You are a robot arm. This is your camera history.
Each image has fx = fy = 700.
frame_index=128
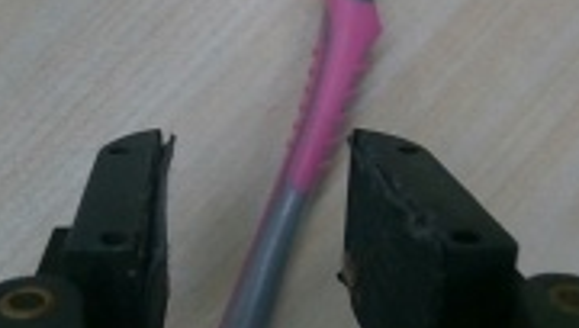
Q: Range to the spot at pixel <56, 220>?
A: 13.4 cm
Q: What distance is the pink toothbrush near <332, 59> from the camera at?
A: 13.4 cm
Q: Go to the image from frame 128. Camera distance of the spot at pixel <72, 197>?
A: 13.4 cm
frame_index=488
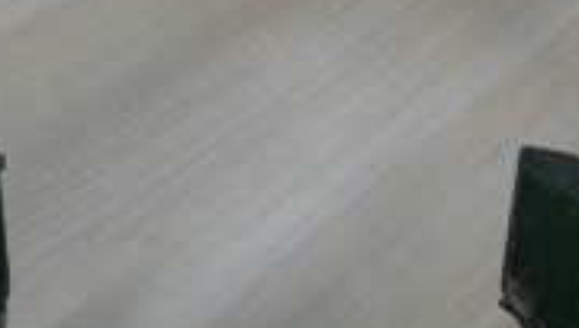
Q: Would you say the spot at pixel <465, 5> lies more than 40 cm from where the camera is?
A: no
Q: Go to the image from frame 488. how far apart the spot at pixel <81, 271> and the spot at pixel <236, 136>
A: 4.3 cm
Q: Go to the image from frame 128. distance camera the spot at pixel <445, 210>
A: 8.0 cm
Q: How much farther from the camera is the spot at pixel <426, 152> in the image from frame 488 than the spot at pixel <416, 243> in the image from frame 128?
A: 7.6 cm
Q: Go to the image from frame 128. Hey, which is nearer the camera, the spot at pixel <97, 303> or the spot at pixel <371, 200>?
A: the spot at pixel <97, 303>
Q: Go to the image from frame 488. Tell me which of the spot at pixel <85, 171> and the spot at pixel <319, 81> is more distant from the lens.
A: the spot at pixel <319, 81>
